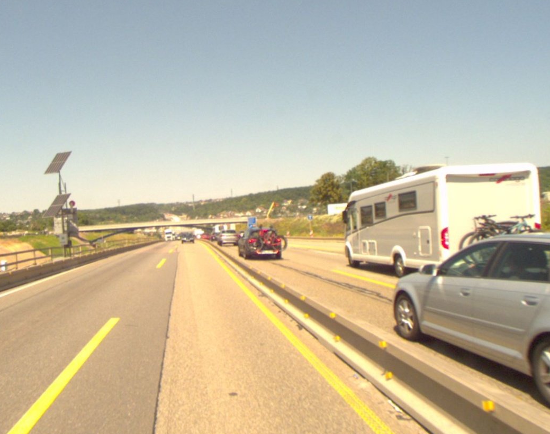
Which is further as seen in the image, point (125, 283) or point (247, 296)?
point (125, 283)

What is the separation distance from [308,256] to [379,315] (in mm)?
16744

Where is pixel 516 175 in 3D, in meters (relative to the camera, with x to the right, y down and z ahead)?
(4.85, -0.84, 11.25)

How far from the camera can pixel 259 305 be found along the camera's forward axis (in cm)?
1020

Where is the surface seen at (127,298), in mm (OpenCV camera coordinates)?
(-3717, 2013, 11427)

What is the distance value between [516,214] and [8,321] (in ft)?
34.8

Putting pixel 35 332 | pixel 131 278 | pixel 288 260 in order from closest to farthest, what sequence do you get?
pixel 35 332, pixel 131 278, pixel 288 260

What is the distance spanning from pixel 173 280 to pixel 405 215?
7.11 m

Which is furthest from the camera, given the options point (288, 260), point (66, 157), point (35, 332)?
point (66, 157)

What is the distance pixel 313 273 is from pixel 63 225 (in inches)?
629

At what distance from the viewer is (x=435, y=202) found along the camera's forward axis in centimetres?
1196

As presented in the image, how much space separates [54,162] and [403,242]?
20.0m

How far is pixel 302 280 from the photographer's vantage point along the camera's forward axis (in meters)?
14.4

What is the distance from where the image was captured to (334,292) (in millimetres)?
12209

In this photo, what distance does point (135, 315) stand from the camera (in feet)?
29.9

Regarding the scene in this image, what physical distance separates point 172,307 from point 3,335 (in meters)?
3.56

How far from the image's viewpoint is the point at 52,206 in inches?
965

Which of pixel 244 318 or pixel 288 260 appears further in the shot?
pixel 288 260

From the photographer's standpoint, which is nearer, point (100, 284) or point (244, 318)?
point (244, 318)

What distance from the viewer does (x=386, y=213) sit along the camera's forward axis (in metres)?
14.7

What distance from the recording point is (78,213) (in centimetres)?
2591

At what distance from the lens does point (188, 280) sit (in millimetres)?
15428

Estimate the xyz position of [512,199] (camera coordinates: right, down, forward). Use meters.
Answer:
(4.81, -0.34, 11.31)
